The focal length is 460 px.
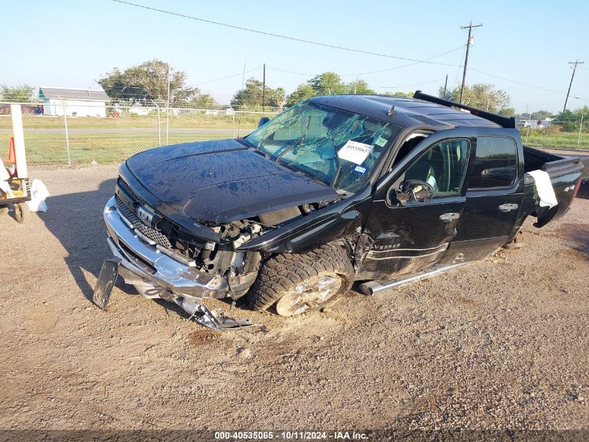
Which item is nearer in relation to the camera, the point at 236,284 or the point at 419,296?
the point at 236,284

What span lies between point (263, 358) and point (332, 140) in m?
2.15

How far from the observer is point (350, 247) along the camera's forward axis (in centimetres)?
404

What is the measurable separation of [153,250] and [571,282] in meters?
4.85

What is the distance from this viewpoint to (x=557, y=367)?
12.1 ft

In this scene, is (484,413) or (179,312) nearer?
(484,413)

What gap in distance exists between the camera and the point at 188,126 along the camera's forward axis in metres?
20.2

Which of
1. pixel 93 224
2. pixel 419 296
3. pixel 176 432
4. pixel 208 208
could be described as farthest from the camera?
pixel 93 224

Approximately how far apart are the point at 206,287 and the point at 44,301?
174 centimetres

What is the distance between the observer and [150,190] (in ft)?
12.4

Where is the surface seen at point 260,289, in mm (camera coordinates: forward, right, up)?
(3635, -271, -542)

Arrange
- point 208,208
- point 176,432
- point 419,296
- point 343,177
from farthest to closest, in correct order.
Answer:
point 419,296 → point 343,177 → point 208,208 → point 176,432

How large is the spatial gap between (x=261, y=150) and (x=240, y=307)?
1698 millimetres

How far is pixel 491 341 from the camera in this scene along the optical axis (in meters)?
4.07

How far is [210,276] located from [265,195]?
733 millimetres

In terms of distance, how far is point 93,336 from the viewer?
3.63 metres

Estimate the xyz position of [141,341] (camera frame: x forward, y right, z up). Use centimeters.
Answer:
(360, -120, -95)

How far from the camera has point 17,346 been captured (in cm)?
342

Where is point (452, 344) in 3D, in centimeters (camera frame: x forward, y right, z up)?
(396, 136, -107)

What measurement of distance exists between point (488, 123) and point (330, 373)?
10.5 feet

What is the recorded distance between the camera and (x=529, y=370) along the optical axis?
364cm

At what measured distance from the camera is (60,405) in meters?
2.86

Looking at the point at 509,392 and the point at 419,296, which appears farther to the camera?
the point at 419,296
